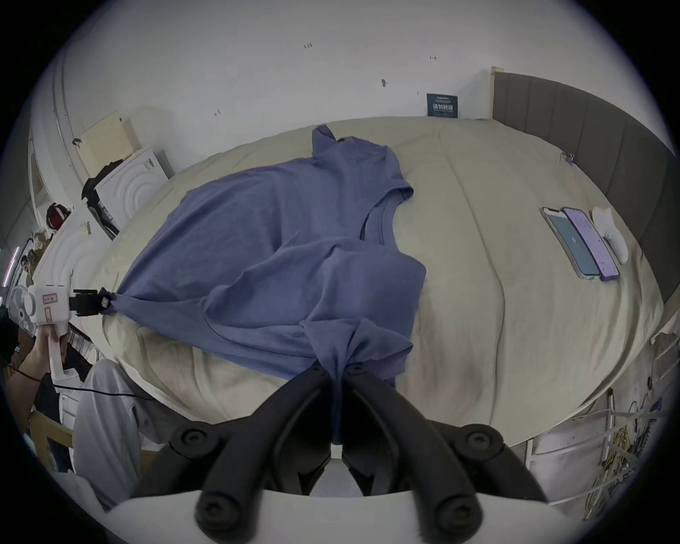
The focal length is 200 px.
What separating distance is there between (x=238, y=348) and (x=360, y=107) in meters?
1.158

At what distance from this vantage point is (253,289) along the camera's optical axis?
0.185 metres

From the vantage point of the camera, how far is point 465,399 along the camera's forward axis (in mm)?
114

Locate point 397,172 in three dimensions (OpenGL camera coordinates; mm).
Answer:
(92, 161, -291)

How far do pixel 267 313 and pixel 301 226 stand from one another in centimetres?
13.4

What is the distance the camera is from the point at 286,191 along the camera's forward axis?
0.330m

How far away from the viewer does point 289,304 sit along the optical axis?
17.7cm

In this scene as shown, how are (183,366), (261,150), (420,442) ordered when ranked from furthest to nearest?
(261,150), (183,366), (420,442)

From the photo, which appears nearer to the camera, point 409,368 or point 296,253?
point 409,368

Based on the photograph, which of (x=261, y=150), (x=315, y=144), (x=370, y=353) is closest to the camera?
(x=370, y=353)

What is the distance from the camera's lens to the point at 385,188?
0.267m

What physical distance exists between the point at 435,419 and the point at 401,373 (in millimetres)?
46

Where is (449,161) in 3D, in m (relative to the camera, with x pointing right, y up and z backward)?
(0.222, 0.226, -0.334)

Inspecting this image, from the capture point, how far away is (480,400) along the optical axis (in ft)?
0.360

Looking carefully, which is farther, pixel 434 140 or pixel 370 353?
pixel 434 140

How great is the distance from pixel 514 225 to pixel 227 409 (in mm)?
399

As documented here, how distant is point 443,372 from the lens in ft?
0.432

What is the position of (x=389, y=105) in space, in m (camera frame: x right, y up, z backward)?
(0.258, 0.865, -0.798)

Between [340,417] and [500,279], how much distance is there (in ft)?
0.655

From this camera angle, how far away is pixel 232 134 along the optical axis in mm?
949

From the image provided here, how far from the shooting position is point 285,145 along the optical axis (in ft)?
1.972

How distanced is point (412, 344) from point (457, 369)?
0.045m

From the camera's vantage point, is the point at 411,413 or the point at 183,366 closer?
the point at 411,413
